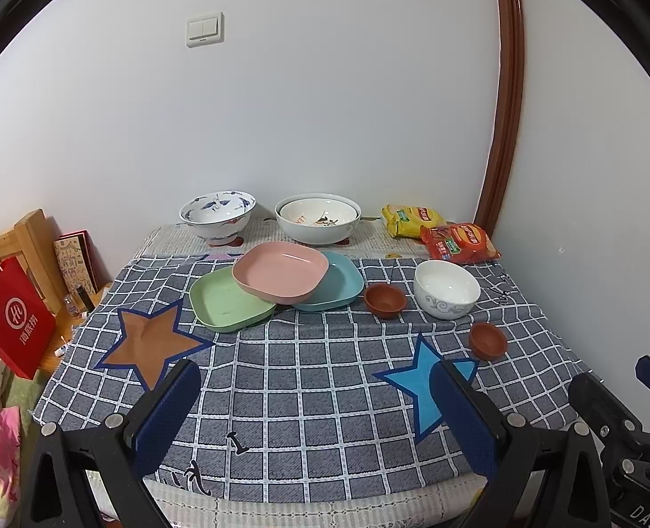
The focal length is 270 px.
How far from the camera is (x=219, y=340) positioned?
374 mm

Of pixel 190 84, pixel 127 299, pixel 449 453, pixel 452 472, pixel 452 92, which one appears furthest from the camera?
pixel 452 92

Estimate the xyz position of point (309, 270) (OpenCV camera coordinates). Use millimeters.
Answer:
(-26, 11, 465)

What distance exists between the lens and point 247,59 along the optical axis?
0.50 m

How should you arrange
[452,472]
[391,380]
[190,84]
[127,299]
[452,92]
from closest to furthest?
[452,472], [391,380], [127,299], [190,84], [452,92]

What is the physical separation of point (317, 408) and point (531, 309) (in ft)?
1.56

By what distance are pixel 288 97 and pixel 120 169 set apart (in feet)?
1.62

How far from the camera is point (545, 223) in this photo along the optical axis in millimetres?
544

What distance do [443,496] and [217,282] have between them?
0.48 metres

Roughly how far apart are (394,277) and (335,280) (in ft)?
0.39

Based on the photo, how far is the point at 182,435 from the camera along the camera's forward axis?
0.24m

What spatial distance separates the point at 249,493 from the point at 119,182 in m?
0.80

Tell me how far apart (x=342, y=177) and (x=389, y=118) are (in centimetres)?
20.3

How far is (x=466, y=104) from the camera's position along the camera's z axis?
601 millimetres

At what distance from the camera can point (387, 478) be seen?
0.23 metres

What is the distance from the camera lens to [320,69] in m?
0.54

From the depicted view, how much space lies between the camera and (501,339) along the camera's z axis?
368 millimetres

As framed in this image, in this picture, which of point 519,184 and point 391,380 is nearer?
point 391,380

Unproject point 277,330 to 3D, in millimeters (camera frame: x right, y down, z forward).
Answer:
(-68, 95, 380)

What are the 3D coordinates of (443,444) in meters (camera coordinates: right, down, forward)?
(0.148, 0.215, 0.258)

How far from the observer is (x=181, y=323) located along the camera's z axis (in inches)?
15.36

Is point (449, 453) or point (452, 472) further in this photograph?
point (449, 453)

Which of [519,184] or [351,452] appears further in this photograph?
[519,184]
